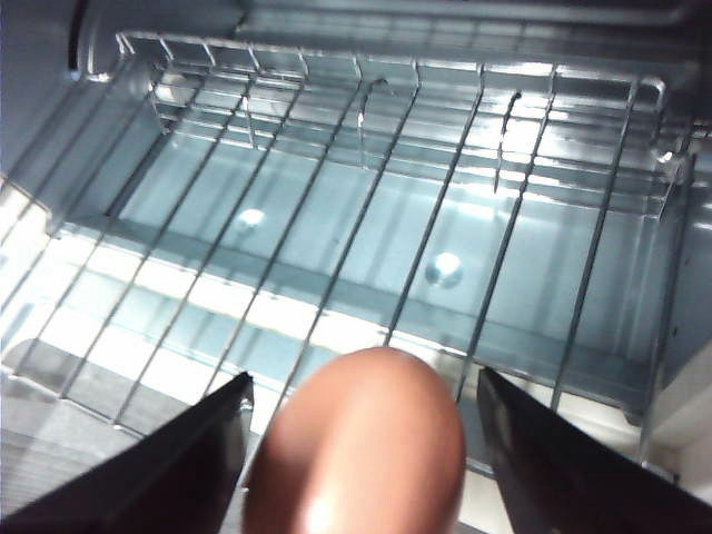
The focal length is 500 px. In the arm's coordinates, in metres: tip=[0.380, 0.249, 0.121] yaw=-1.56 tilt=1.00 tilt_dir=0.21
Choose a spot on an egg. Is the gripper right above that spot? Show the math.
Egg: at (356, 446)
Spot straight below the gripper: (368, 386)
Error right in the picture ≈ 0.004 m
Error up in the picture ≈ -0.020 m
Picture right, in the arm's axes = (cos(yaw), sin(yaw)) = (cos(-1.56), sin(-1.56)) = (0.011, -1.000)
Picture up, in the arm's axes = (-sin(yaw), cos(yaw)) = (1.000, 0.011)
Move = error right × picture right + error up × picture up = 0.004 × (0.011, -1.000) + (-0.020) × (1.000, 0.011) = (-0.020, -0.004) m
Goal = tip + move = (0.380, 0.249) + (-0.020, -0.004) = (0.360, 0.245) m
Distance to move = √((-0.020)² + (-0.004)²) = 0.02040 m
Lined up (within 0.02 m)? 0.02040 ≥ 0.02, so no
